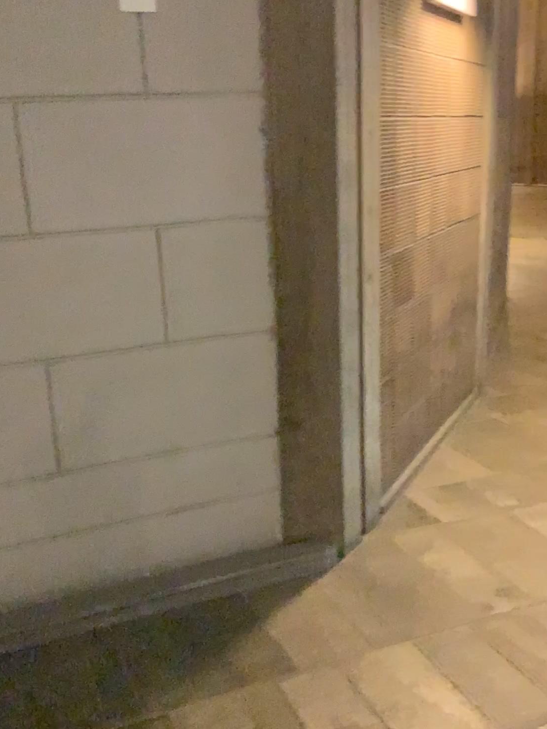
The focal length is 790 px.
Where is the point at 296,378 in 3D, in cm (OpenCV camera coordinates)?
(8, 5, 284)

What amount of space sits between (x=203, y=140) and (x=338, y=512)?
55.7 inches

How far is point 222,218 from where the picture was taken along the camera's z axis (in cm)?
265

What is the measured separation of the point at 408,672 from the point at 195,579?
2.69ft

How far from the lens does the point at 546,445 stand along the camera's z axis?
3.99m

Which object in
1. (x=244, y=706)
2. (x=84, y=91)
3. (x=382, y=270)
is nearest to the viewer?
(x=244, y=706)

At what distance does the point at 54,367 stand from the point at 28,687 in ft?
3.17

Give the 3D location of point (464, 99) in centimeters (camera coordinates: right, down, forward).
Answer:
(95, -133, 398)

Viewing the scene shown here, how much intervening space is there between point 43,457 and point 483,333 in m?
3.05

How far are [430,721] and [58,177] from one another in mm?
1882

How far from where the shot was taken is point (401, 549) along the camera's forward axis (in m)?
2.99

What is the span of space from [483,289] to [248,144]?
8.12ft

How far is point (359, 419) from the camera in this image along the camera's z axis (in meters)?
2.96

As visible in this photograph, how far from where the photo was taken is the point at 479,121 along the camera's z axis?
4.28m

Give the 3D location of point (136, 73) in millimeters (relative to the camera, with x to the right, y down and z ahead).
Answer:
(-423, -901, 2422)

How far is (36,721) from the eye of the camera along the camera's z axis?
216 cm

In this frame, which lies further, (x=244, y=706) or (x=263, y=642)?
(x=263, y=642)

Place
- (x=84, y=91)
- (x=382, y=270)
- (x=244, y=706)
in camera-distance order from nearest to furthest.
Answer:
1. (x=244, y=706)
2. (x=84, y=91)
3. (x=382, y=270)

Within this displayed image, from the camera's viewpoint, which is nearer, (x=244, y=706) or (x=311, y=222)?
(x=244, y=706)

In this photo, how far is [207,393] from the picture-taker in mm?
2784

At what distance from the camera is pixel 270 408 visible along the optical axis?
2.89 m

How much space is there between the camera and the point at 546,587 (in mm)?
2712

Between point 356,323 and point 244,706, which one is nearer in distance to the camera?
point 244,706
